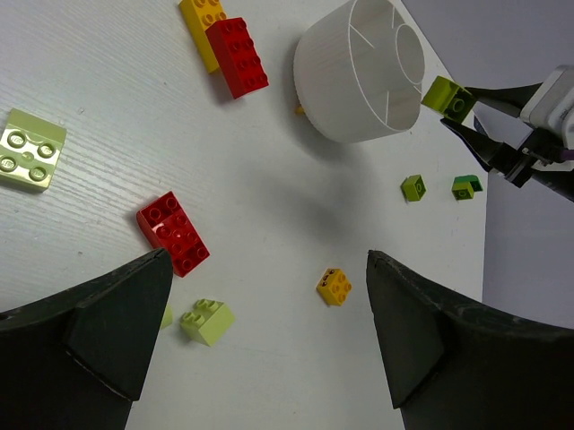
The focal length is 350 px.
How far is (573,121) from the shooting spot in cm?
22.3

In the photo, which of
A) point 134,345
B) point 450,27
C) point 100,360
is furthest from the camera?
point 450,27

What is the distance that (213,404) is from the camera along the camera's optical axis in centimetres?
31.2

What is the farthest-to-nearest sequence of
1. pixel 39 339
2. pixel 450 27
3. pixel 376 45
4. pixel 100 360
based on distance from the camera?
pixel 450 27
pixel 376 45
pixel 100 360
pixel 39 339

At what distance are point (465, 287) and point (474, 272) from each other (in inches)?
2.53

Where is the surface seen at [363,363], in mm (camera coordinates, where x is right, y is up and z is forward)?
(111, -194, 468)

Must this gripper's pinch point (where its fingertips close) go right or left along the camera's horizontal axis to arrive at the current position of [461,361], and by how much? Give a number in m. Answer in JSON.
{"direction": "right", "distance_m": 0.042}

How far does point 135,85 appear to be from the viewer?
0.283m

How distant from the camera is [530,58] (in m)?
0.665

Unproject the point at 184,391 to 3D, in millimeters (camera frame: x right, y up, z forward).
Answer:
(-81, -147, 295)

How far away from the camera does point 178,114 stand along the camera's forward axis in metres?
0.307

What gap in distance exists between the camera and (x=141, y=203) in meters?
0.281

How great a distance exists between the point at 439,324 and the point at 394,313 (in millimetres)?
32

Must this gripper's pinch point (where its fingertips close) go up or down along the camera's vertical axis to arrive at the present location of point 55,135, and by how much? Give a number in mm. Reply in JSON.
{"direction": "up", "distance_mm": 71}

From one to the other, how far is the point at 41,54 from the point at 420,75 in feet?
1.176

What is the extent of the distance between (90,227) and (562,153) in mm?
334

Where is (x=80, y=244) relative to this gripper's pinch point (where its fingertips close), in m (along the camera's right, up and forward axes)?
(-0.137, -0.002, 0.100)

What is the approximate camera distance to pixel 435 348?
0.270ft

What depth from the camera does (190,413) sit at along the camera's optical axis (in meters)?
0.298

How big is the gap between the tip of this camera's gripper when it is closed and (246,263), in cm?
20.1

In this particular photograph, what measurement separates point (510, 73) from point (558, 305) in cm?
49.3

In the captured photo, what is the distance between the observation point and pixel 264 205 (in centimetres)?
36.7

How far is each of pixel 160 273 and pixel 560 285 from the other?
0.890 meters

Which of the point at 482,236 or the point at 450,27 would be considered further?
the point at 482,236

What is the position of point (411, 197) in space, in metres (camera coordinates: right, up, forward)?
(0.210, 0.033, 0.563)

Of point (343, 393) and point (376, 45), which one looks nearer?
point (376, 45)

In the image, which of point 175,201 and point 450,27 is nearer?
point 175,201
